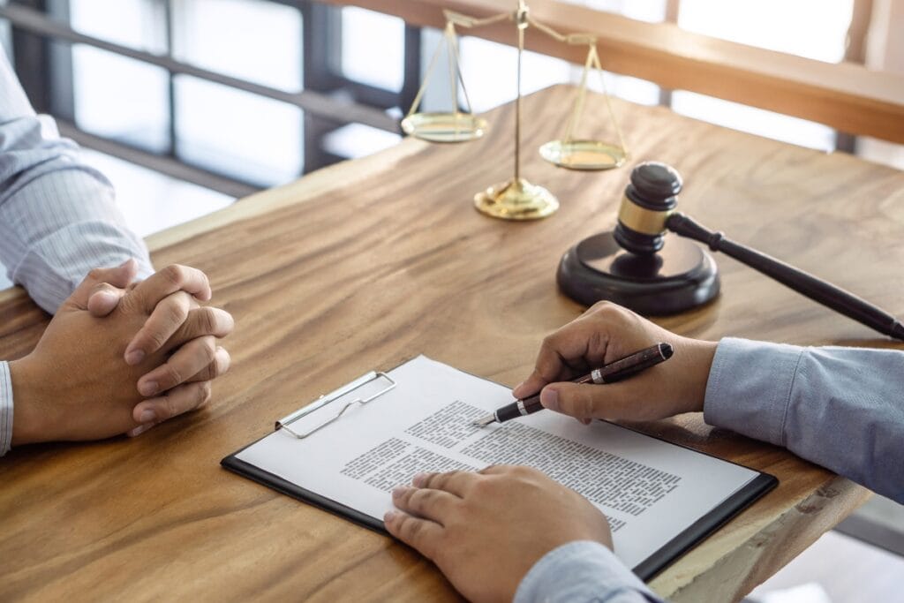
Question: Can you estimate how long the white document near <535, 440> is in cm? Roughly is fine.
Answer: 31 cm.

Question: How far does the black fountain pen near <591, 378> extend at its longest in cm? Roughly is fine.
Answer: 13 cm.

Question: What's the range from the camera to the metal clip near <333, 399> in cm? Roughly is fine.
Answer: 117 cm.

